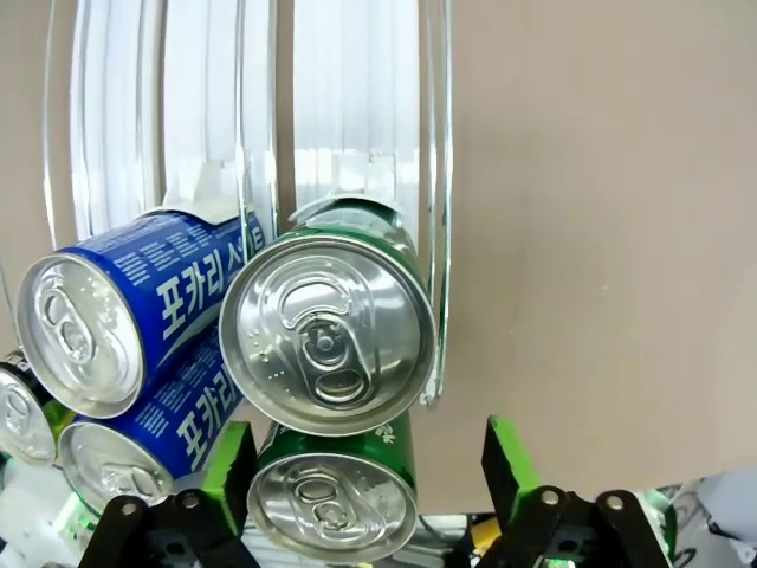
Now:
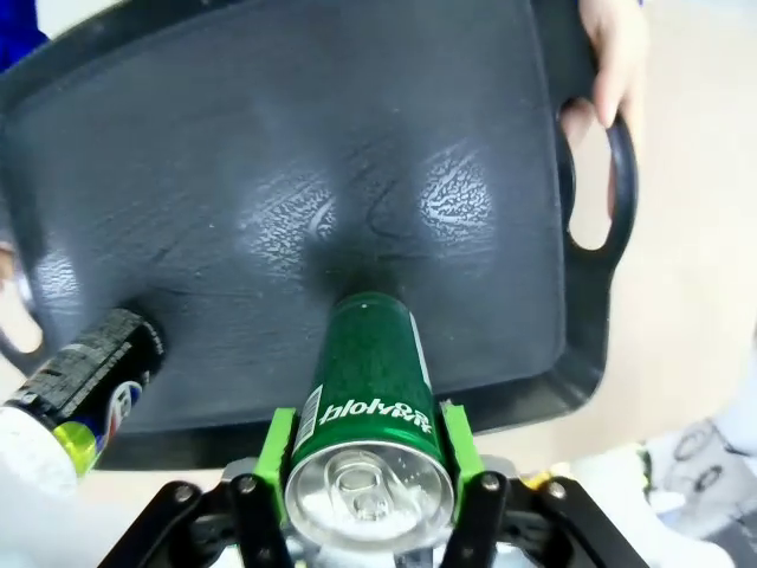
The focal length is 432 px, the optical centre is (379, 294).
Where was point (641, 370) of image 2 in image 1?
[735, 341]
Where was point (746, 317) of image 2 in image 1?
out of view
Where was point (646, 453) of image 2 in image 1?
[670, 507]
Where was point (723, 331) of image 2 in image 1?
out of view
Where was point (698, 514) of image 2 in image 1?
out of view
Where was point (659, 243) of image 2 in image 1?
out of view
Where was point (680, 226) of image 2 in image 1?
out of view
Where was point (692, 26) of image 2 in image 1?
out of view
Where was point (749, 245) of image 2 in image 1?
out of view
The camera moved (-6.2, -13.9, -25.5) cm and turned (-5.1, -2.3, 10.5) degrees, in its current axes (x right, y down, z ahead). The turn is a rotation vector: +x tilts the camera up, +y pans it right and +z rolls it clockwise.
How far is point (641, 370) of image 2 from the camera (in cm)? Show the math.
Match in image 1: (735, 341)
Lens distortion: too large to triangulate
Depth by eye ~ 49.5 cm
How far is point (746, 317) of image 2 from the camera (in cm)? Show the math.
Match in image 1: out of view, so can't triangulate
Depth by eye ~ 46.8 cm
